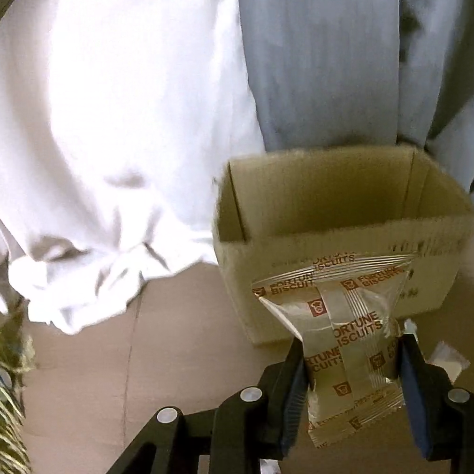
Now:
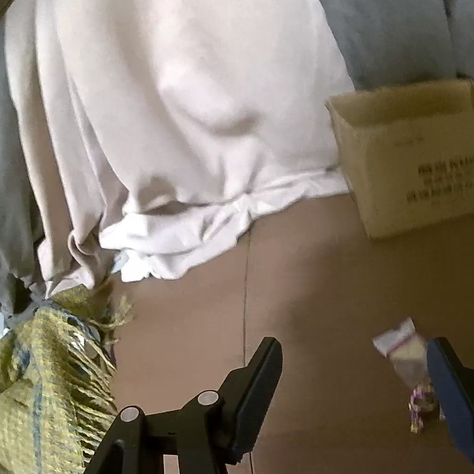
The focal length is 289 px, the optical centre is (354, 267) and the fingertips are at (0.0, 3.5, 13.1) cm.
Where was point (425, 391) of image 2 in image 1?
out of view
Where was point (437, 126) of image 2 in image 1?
[333, 243]
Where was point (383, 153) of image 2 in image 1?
[258, 272]
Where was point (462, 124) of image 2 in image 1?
[371, 240]
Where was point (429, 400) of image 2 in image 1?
out of view
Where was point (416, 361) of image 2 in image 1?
out of view
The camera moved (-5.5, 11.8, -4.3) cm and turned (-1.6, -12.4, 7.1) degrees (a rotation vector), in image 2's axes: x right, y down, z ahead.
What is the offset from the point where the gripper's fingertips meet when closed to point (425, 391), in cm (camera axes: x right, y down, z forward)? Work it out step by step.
In image 1: out of view, so can't triangulate
Estimated depth ≈ 21.6 cm
Right of the camera ≈ 5.8 cm
Down from the camera ≈ 10.1 cm
From the fingertips = (right, down, depth) − fingertips = (5.8, 10.1, 21.6) − (0.0, 3.5, 13.1) = (5.8, 6.6, 8.5) cm
Between the fingers? no
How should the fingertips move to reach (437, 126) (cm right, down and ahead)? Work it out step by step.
In image 1: (333, 243)
Lens distortion: too large to triangulate
Estimated depth ≈ 25.7 cm
Right of the camera ≈ 8.3 cm
Down from the camera ≈ -14.3 cm
From the fingertips = (right, down, depth) − fingertips = (8.3, -14.3, 25.7) − (0.0, 3.5, 13.1) = (8.3, -17.8, 12.6) cm
Between the fingers? no
